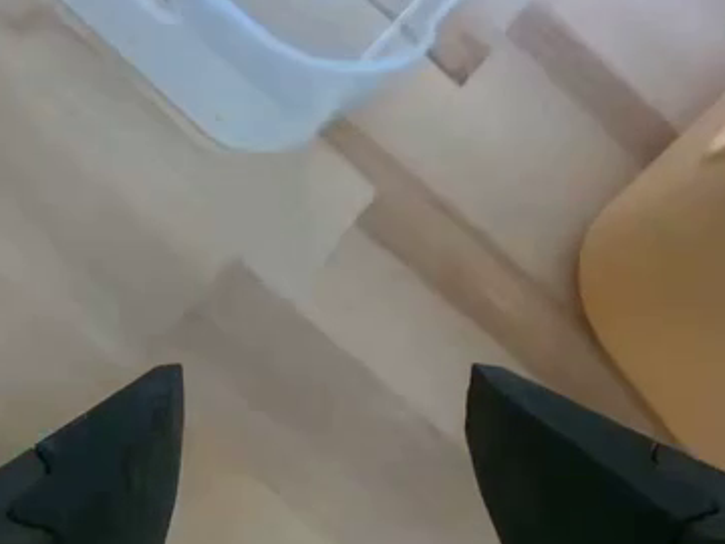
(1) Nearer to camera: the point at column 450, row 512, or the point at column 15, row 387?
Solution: The point at column 15, row 387
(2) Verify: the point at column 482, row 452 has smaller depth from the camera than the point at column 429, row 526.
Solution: Yes
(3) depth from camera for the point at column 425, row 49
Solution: 210 millimeters
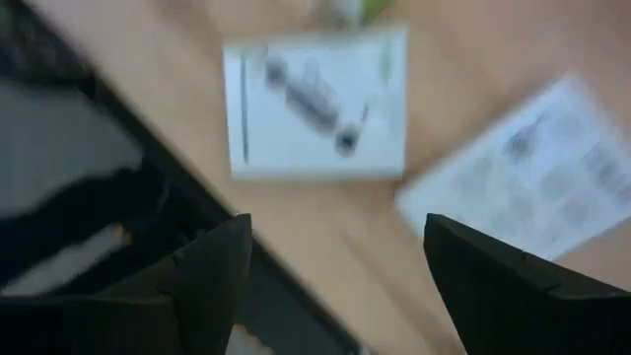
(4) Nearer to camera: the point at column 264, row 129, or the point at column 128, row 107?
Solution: The point at column 264, row 129
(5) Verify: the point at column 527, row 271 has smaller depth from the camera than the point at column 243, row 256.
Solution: Yes
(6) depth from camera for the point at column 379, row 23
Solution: 198 millimeters
